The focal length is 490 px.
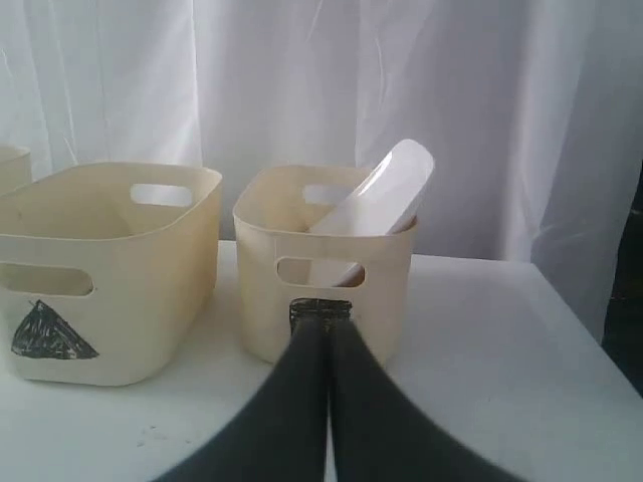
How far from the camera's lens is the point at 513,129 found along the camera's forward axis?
0.746m

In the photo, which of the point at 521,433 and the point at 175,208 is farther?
the point at 175,208

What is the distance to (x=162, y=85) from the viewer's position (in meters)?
0.783

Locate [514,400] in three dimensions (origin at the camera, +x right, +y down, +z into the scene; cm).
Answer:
(17.4, 16.0, 44.7)

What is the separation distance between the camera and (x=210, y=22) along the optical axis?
0.742 m

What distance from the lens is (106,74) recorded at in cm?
78.7

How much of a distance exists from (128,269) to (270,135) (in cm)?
42.0

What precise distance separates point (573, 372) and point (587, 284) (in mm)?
380

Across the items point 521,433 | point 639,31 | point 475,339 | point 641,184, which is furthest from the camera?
point 641,184

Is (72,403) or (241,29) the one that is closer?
(72,403)

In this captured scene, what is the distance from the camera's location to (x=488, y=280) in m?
0.680

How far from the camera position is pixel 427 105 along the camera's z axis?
0.745 meters

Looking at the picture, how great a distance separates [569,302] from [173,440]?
0.689 m

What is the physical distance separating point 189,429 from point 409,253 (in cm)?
23.7

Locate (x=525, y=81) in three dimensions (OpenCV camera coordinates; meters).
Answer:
(0.292, -0.198, 0.710)

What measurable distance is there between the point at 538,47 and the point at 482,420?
510 millimetres

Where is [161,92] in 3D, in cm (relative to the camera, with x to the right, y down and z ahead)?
(-25.1, -20.2, 78.7)

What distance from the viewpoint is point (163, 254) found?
0.443m

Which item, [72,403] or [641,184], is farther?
[641,184]

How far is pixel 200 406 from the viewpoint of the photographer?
1.399 feet

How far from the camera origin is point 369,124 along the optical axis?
76.6 cm

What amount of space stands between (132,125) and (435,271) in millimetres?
532

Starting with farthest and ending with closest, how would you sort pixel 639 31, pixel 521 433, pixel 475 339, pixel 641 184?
pixel 641 184 > pixel 639 31 > pixel 475 339 > pixel 521 433
